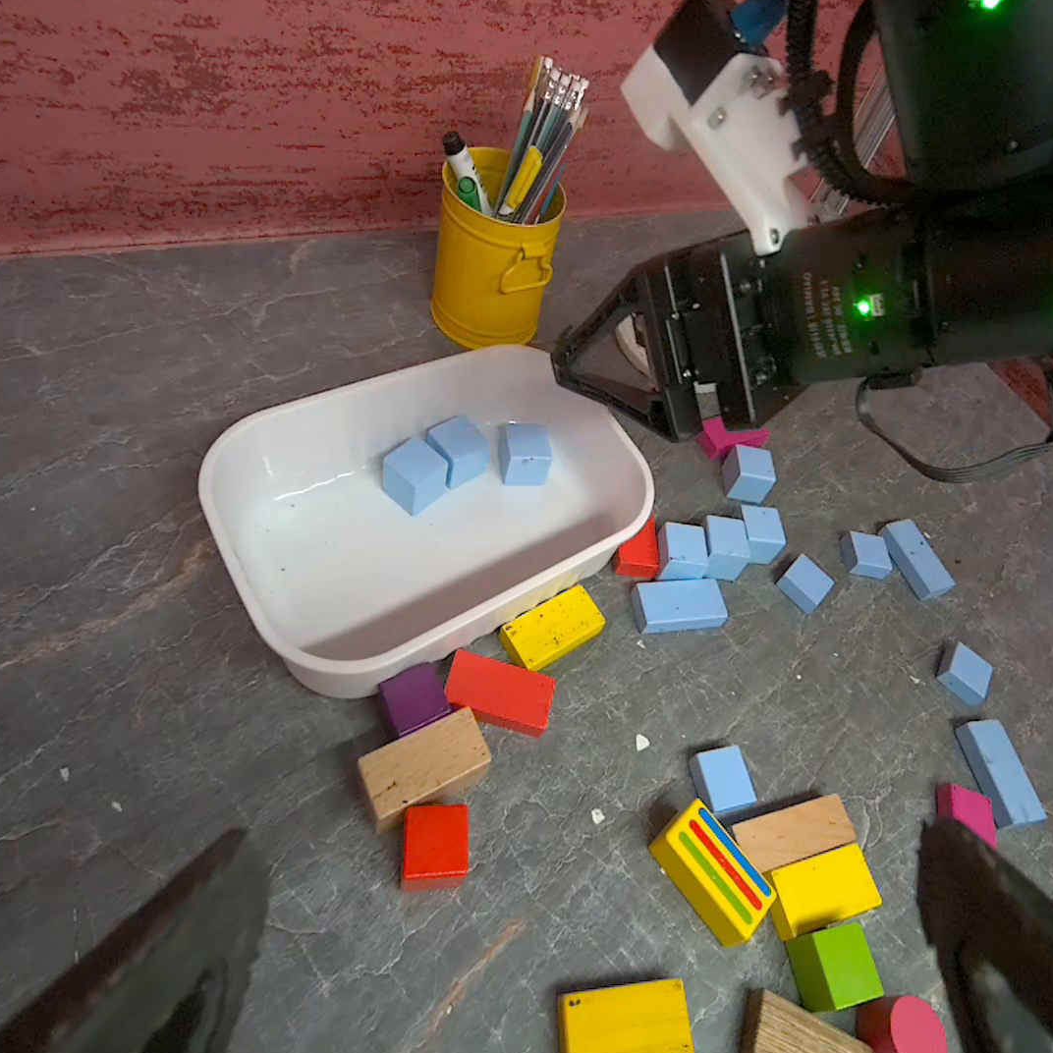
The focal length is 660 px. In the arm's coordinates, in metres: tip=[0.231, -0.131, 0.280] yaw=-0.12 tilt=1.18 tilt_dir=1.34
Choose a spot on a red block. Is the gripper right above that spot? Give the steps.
Red block: pixel (505, 692)
Where the gripper would land: (436, 1006)
Offset right in the image ≈ 0.017 m
Offset up in the image ≈ 0.132 m
Image right, in the arm's axes = (cos(yaw), sin(yaw)) = (cos(-0.12), sin(-0.12)) = (0.993, -0.120)
Image up, in the arm's axes = (-sin(yaw), cos(yaw)) = (0.120, 0.993)
Move = offset right · image right + offset up · image up = 0.017 · (0.993, -0.120) + 0.132 · (0.120, 0.993) = (0.033, 0.129) m
Goal = tip + move = (0.231, -0.131) + (0.033, 0.129) = (0.264, -0.002) m
Distance to move = √(0.033² + 0.129²) = 0.133 m
Lined up (within 0.02 m)? 0.133 ≥ 0.02, so no
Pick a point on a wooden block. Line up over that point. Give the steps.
Wooden block: pixel (433, 762)
Where the gripper would land: (436, 1006)
Offset right in the image ≈ -0.017 m
Offset up in the image ≈ 0.089 m
Image right, in the arm's axes = (cos(yaw), sin(yaw)) = (cos(-0.12), sin(-0.12)) = (0.993, -0.120)
Image up, in the arm's axes = (-sin(yaw), cos(yaw)) = (0.120, 0.993)
Move = offset right · image right + offset up · image up = -0.017 · (0.993, -0.120) + 0.089 · (0.120, 0.993) = (-0.006, 0.090) m
Goal = tip + move = (0.231, -0.131) + (-0.006, 0.090) = (0.225, -0.041) m
Distance to move = √((-0.006)² + 0.090²) = 0.090 m
Lined up before moving (within 0.02 m)? 0.090 ≥ 0.02, so no
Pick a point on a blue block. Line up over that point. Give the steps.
Blue block: pixel (996, 766)
Where the gripper would land: (436, 1006)
Offset right in the image ≈ 0.341 m
Offset up in the image ≈ 0.120 m
Image right, in the arm's axes = (cos(yaw), sin(yaw)) = (cos(-0.12), sin(-0.12)) = (0.993, -0.120)
Image up, in the arm's axes = (-sin(yaw), cos(yaw)) = (0.120, 0.993)
Move = offset right · image right + offset up · image up = 0.341 · (0.993, -0.120) + 0.120 · (0.120, 0.993) = (0.353, 0.078) m
Goal = tip + move = (0.231, -0.131) + (0.353, 0.078) = (0.584, -0.053) m
Distance to move = √(0.353² + 0.078²) = 0.362 m
Lined up before moving (within 0.02 m)? 0.362 ≥ 0.02, so no
